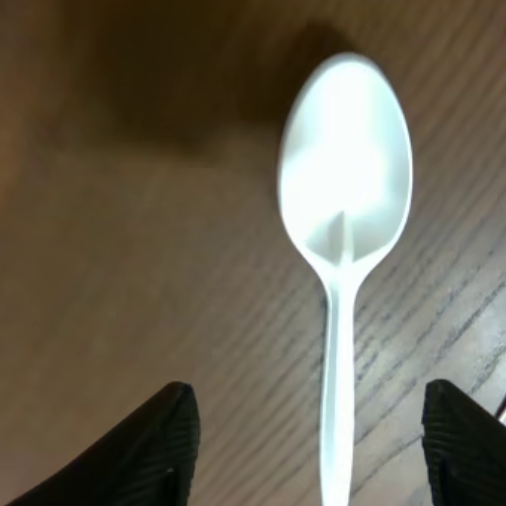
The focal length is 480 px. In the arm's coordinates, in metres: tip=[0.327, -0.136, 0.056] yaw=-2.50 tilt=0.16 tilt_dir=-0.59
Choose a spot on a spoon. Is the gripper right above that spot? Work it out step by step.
Spoon: at (344, 188)
Going straight down, the gripper lands at: (313, 296)
Offset right in the picture ≈ 0.010 m
Offset up in the picture ≈ 0.036 m
Picture right, in the arm's axes = (cos(yaw), sin(yaw)) = (cos(-2.50), sin(-2.50)) = (-0.801, -0.598)
Picture up, in the arm's axes = (-sin(yaw), cos(yaw)) = (0.598, -0.801)
Move = offset right * picture right + offset up * picture up = 0.010 * (-0.801, -0.598) + 0.036 * (0.598, -0.801) = (0.014, -0.035) m
New position = tip + move = (0.327, -0.136) + (0.014, -0.035) = (0.341, -0.171) m
Distance to move = sqrt(0.014^2 + (-0.035)^2) = 0.038 m
Lined up (within 0.02 m)? 0.038 >= 0.02, so no
